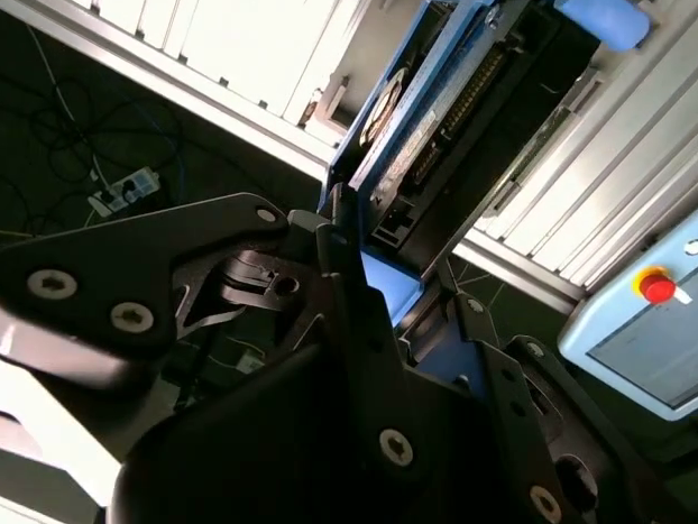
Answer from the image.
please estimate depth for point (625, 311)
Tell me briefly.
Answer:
It's about 47.3 cm away.
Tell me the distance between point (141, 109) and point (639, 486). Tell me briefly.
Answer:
~139.7 cm
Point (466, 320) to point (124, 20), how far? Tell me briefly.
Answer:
Just about 41.2 cm.
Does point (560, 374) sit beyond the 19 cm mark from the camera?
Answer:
no
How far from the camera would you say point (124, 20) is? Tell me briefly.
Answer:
Roughly 37.9 cm from the viewpoint.
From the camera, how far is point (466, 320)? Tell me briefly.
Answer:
It's roughly 11.8 cm from the lens.
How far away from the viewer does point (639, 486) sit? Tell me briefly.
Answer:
Its depth is about 8.9 cm.
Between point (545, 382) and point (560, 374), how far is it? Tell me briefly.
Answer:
The distance is about 0.6 cm.
